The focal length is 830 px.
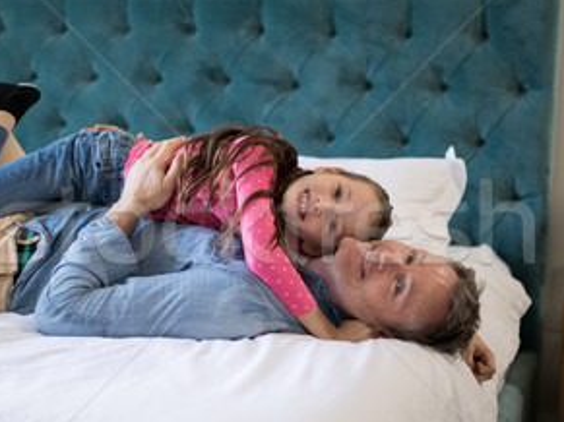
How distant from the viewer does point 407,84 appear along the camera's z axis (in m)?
2.53

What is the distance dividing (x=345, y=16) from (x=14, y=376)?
69.9 inches

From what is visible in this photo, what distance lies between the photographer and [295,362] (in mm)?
1163

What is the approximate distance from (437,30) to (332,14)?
33cm

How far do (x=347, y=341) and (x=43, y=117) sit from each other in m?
1.81

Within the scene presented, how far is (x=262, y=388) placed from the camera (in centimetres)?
104

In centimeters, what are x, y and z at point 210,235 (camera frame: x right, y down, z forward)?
(-14, 5, 162)

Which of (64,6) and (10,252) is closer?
(10,252)

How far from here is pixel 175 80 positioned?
2.71 m

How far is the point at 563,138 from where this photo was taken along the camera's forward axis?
254cm

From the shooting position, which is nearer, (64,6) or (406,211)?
(406,211)

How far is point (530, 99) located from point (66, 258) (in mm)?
1528

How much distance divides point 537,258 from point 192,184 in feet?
4.03

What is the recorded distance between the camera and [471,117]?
8.13 feet

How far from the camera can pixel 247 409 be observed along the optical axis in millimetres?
956

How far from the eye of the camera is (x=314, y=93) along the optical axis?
258 cm

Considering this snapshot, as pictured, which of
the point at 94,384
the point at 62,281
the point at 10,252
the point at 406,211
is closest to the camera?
the point at 94,384

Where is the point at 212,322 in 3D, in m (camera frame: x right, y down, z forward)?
(-0.11, 0.18, 1.34)

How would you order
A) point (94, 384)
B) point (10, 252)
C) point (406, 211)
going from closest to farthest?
point (94, 384) → point (10, 252) → point (406, 211)

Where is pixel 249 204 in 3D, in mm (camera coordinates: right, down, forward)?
(-60, -12, 1512)

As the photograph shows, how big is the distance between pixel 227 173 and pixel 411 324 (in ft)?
1.58

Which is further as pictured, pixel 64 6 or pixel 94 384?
pixel 64 6

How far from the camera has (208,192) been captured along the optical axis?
1.65 metres
